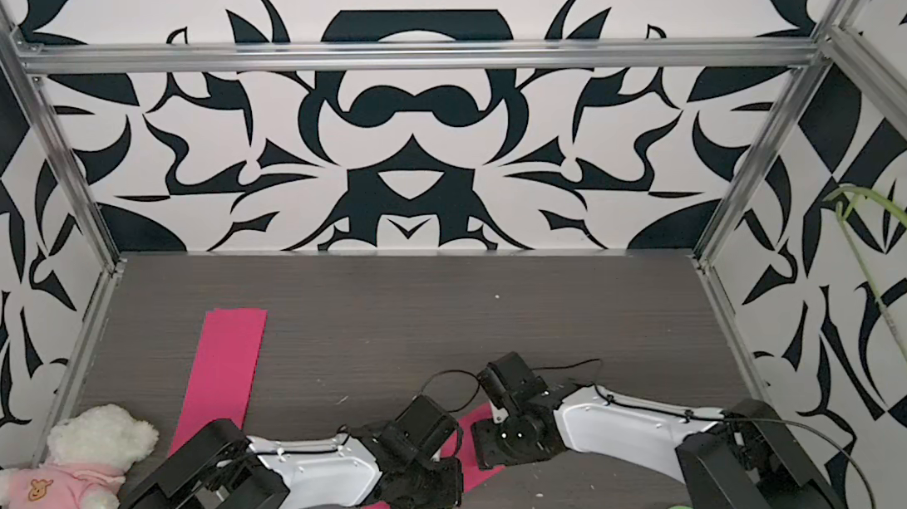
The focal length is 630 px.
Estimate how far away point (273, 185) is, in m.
1.154
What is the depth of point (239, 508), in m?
0.487
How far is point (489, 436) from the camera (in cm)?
87.4
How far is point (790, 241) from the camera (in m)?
1.041
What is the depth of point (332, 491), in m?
0.614
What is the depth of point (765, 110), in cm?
103.8
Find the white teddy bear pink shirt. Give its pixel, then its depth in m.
(50, 506), 0.831 m
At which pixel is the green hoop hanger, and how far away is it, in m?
(838, 197), 0.909 m
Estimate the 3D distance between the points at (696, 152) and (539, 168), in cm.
27.3
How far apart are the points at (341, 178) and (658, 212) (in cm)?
60.6
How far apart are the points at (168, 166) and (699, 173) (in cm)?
95.2
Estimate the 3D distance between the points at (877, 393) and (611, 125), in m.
0.554
